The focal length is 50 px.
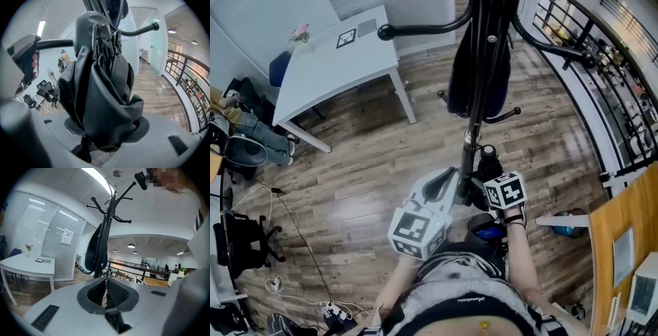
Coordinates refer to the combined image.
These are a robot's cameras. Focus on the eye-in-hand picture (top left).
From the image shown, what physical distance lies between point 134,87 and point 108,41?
4.722ft

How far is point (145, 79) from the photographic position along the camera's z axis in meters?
1.404

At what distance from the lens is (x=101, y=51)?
0.295 ft

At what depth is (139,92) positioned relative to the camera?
1.081m

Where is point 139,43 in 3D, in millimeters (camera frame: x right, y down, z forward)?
(2253, -2610, 2382)

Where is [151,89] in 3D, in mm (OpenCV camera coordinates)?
(1218, 191, 1022)

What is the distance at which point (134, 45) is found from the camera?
115.1 centimetres

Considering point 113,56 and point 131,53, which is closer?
point 113,56

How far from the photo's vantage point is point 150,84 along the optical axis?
1153 mm

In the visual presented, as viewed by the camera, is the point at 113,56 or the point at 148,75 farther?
the point at 148,75

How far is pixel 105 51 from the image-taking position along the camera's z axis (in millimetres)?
92

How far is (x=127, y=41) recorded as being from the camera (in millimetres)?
1159

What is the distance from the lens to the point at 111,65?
3.68 inches

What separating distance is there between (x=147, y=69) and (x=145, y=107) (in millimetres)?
1906

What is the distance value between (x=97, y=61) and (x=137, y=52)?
70.65 inches

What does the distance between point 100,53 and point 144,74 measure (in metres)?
2.113

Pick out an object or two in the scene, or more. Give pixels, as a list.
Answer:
- umbrella (101, 98)

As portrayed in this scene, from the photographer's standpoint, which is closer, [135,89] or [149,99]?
[149,99]
